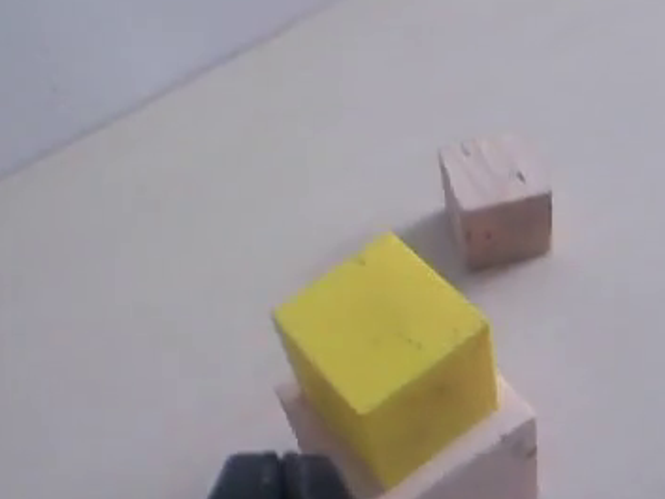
Would denying that the small cube at [494, 181] is to the right of the yellow cube at [389, 347] be a mistake?
yes
Trimming the picture from its left side, which would disappear sooner: the small cube at [494, 181] or the yellow cube at [389, 347]?
the yellow cube
Would it be incorrect to say the yellow cube at [389, 347] sits farther from the lens than the small cube at [494, 181]?
yes
Which side of the image, right or left, is nearer to the large pale wooden cube at [477, 486]?
right
If I poke the large pale wooden cube at [477, 486] on its left side, will it slide toward the centre of the photo?
no
